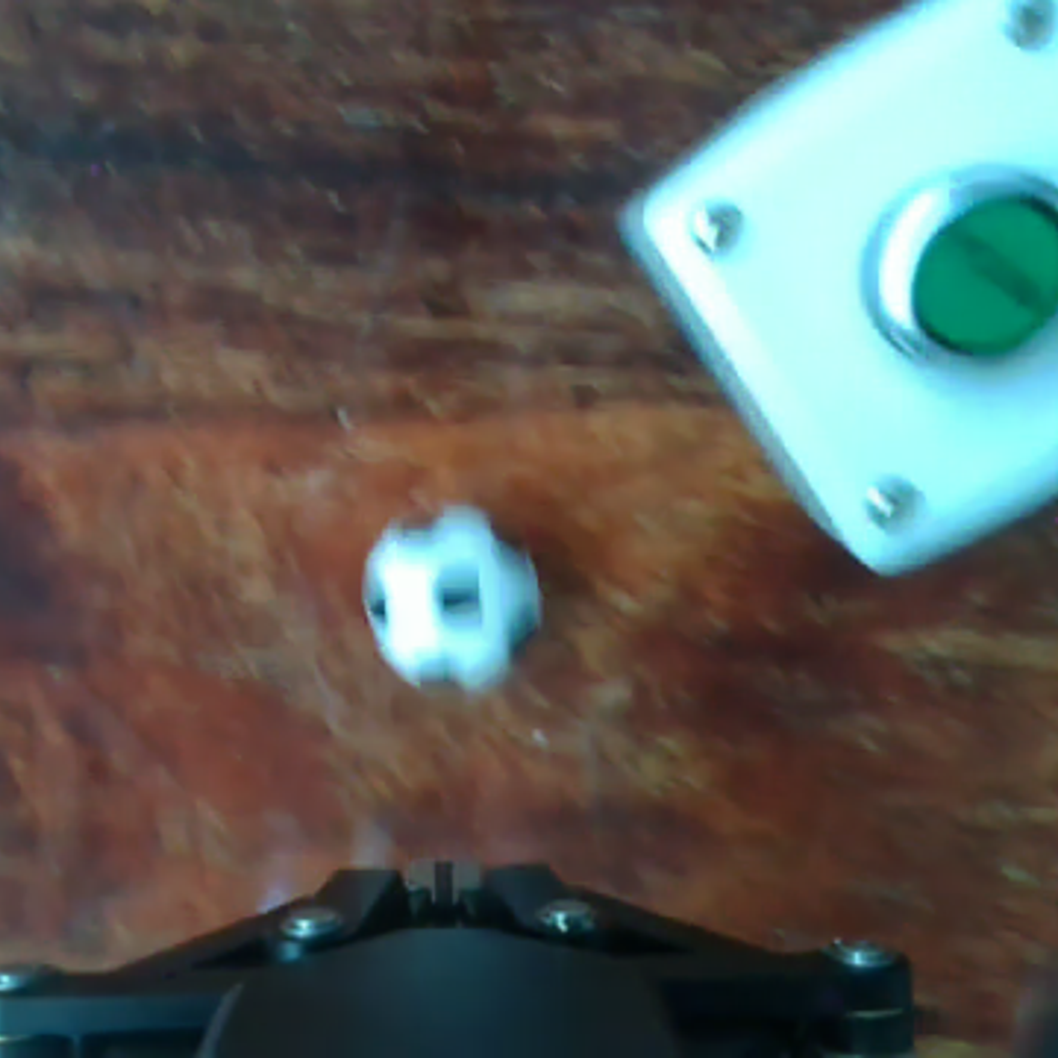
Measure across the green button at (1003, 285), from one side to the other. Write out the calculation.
Physical size ≈ 2.0 cm
Edges: (946, 227), (1043, 325)
Size in pixels = √((1043 - 946)² + (325 - 227)²) = 138 px
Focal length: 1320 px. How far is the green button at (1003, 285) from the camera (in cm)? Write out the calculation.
Distance from the camera = focal length · physical size / size in pixels = 1320 · 2.0 / 138 = 19.1 cm
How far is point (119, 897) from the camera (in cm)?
31.0
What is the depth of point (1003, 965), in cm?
30.4
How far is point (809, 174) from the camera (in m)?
0.197
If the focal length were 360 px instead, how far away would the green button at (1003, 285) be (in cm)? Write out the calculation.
Distance from the camera = focal length · physical size / size in pixels = 360 · 2.0 / 138 = 5.2 cm
